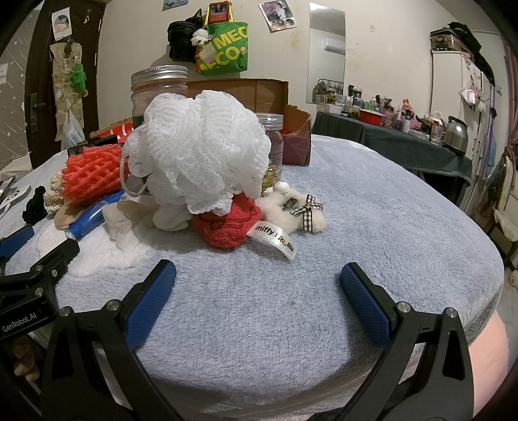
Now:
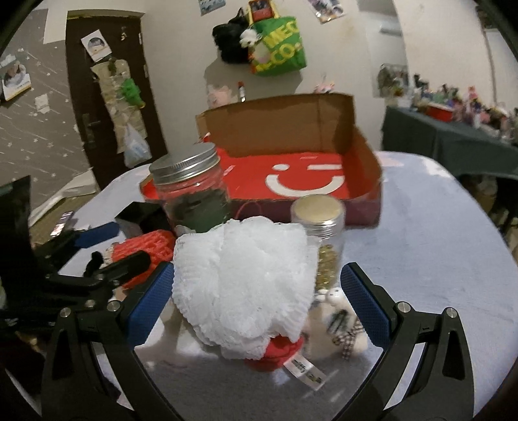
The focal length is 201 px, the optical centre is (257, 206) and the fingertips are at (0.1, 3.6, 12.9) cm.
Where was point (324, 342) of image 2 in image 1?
[282, 218]
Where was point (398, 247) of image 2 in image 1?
[330, 176]
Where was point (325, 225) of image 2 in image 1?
[269, 119]
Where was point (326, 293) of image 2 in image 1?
[273, 187]
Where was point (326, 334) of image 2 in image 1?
[283, 211]
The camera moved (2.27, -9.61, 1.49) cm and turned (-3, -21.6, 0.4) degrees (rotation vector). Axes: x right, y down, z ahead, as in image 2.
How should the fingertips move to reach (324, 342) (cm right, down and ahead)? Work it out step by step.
Same point in image 1: (282, 218)
Lens distortion: too large to triangulate
Depth by eye ≈ 11.3 cm
Right of the camera ≈ 4.8 cm
Down from the camera ≈ 9.7 cm
From the fingertips = (right, down, depth) - fingertips = (4.8, 9.7, 11.3) - (0.1, 3.6, 12.9) = (4.7, 6.1, -1.6) cm
Is that point where the fingertips would close? no
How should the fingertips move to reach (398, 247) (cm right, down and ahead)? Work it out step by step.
Same point in image 1: (330, 176)
Lens distortion: too large to triangulate
Depth by eye ≈ 17.5 cm
Right of the camera ≈ 15.3 cm
Down from the camera ≈ 4.5 cm
From the fingertips = (right, down, depth) - fingertips = (15.3, 4.5, 17.5) - (0.1, 3.6, 12.9) = (15.2, 0.9, 4.6) cm
Is that point where the fingertips would close? no
